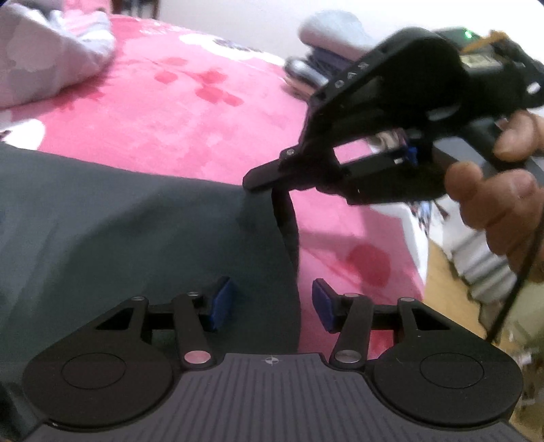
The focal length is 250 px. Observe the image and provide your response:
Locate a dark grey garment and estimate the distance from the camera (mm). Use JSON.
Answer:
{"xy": [129, 231], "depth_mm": 138}

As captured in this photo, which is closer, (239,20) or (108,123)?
(108,123)

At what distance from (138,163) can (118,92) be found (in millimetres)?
124

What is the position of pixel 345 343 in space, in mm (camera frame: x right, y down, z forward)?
(21, 35, 66)

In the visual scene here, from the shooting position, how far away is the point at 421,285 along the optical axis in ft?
0.687

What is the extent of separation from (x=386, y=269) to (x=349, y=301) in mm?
126

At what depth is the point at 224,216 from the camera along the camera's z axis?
0.171 meters

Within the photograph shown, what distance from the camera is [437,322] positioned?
0.072m

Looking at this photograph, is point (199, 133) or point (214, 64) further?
point (214, 64)

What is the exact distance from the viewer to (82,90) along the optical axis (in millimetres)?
205

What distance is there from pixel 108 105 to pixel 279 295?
0.819 feet

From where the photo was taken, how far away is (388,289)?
0.192 m

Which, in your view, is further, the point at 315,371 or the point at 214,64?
the point at 214,64

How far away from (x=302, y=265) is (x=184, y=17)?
1.763 metres

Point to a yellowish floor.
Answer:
(442, 269)

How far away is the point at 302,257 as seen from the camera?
18.1 cm

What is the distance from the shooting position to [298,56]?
1.086 metres

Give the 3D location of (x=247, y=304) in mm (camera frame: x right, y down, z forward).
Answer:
(-15, 46, 140)

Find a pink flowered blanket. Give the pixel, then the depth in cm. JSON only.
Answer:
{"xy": [190, 112], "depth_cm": 23.4}

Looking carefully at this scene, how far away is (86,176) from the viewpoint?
0.493ft
